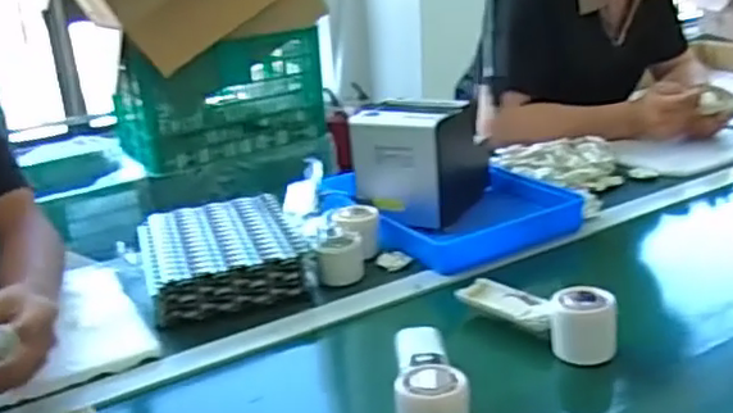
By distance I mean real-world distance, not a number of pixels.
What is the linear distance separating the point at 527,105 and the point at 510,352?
60.0 cm

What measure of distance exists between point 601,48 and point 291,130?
1708 millimetres

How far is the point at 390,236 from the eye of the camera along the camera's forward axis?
1002 mm

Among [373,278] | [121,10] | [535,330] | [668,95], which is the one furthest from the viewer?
[121,10]

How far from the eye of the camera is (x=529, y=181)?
1.141 metres

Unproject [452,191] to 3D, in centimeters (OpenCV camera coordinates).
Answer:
(11.1, -1.9, 101.1)

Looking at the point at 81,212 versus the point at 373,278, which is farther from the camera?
the point at 81,212

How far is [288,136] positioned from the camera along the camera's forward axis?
2963mm

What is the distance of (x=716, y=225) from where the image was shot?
1.317 metres

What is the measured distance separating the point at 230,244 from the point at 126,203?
191.2cm

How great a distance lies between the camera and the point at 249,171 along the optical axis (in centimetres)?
287.3

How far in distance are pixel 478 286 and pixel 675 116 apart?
0.633 m

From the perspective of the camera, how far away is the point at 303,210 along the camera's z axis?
1163mm

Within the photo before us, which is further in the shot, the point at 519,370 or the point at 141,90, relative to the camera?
the point at 141,90

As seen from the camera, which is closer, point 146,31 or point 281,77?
point 146,31

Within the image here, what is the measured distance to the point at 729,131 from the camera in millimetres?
1311

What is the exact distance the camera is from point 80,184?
2.792 metres

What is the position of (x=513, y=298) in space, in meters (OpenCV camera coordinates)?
(0.151, 0.094, 0.808)

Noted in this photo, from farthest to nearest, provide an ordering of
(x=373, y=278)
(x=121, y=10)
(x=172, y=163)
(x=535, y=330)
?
1. (x=172, y=163)
2. (x=121, y=10)
3. (x=373, y=278)
4. (x=535, y=330)

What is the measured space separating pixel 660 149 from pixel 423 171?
51.2 cm

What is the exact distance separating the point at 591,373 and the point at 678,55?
99.4cm

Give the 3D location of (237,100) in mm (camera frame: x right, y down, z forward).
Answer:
(-456, -374, 2778)

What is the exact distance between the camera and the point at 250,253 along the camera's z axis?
2.912ft
